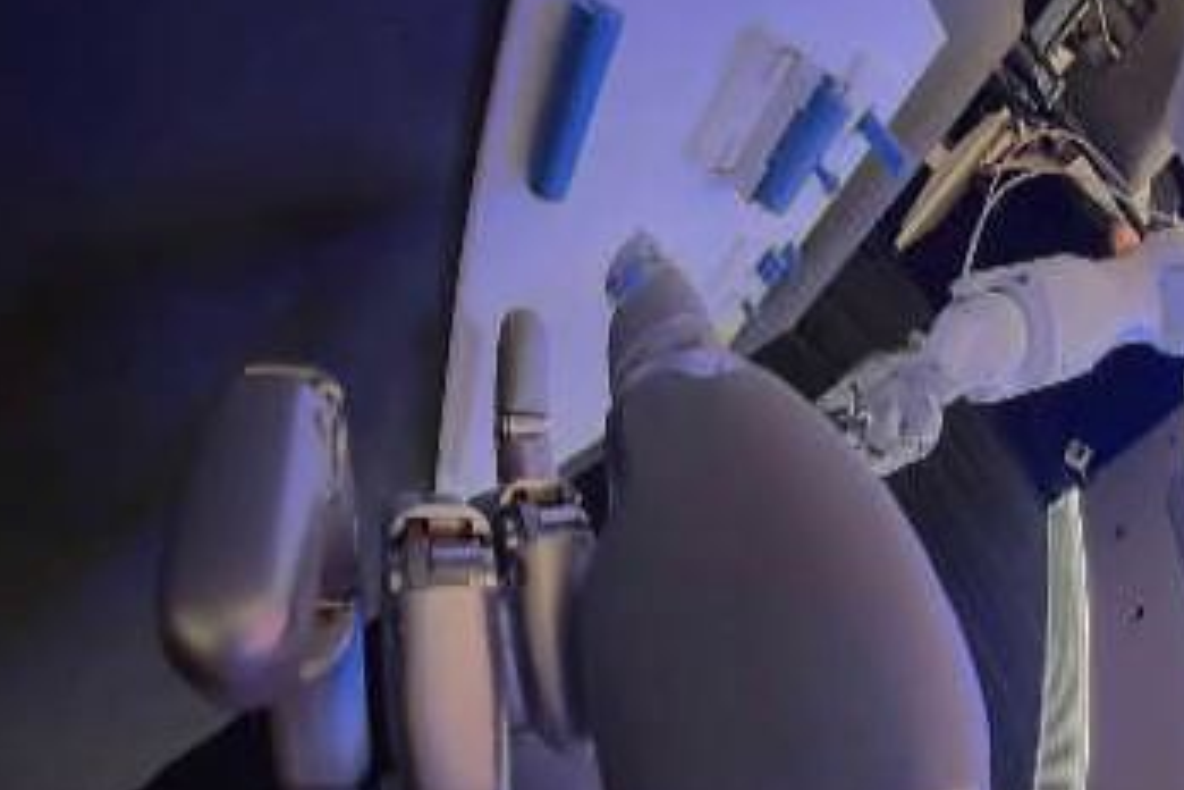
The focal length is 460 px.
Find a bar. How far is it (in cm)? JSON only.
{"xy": [573, 97], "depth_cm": 10.7}
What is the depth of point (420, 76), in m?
0.093
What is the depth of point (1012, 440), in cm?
212.8
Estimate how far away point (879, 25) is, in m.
0.195
